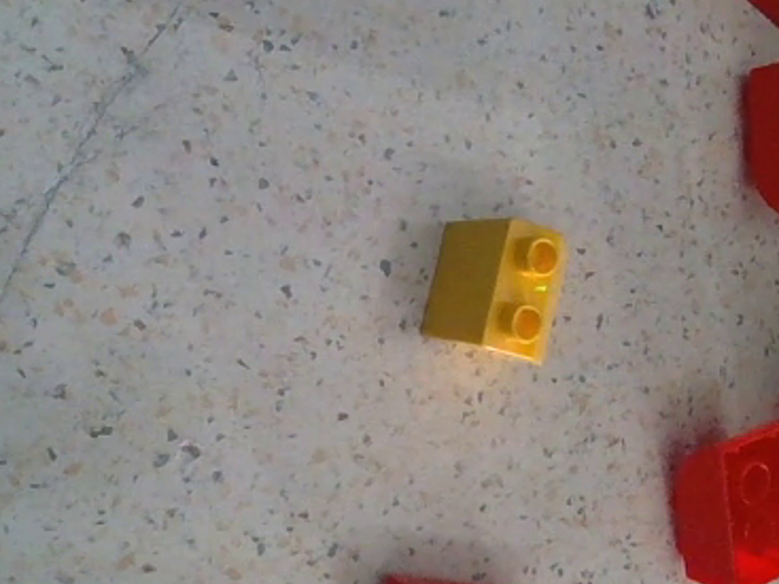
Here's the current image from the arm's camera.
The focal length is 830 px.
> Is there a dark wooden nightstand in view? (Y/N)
N
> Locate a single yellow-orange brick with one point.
(497, 285)
